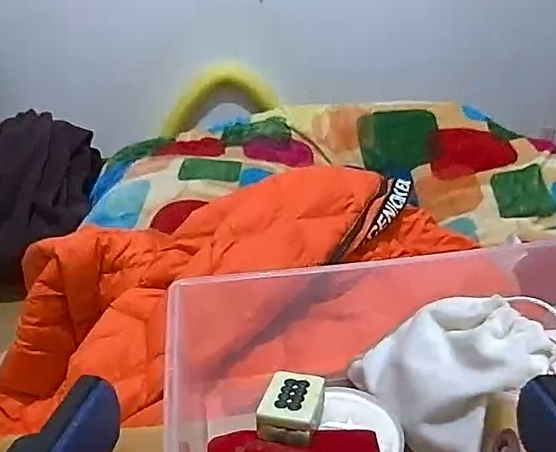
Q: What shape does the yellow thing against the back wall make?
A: It curves up into a rounded arch.
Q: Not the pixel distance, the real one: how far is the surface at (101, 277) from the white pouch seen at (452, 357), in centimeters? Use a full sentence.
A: The distance of the surface at (101, 277) from the white pouch seen at (452, 357) is about 32.3 cm.
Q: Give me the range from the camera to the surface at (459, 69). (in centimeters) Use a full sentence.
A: The distance from the camera to the surface at (459, 69) is 177.8 cm.
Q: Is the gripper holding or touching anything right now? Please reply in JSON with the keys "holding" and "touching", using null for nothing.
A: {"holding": null, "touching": null}
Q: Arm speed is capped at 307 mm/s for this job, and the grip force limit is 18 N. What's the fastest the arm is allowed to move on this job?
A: 307 mm/s
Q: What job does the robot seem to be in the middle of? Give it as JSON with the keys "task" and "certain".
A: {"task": "possibly picking items out of or placing them into a clear plastic bin", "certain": false}
